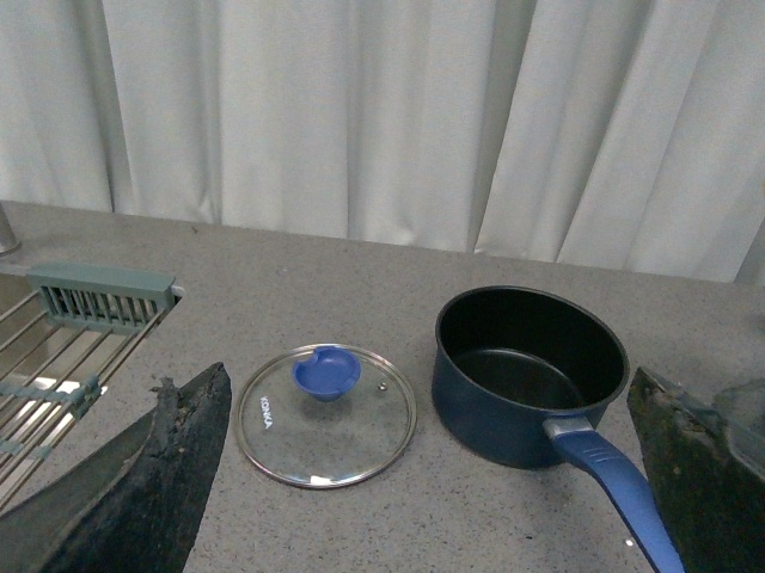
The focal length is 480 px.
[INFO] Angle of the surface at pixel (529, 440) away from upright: 8 deg
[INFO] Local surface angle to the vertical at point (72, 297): 4 deg
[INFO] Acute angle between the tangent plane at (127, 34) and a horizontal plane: 90 deg
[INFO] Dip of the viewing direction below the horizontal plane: 33 deg
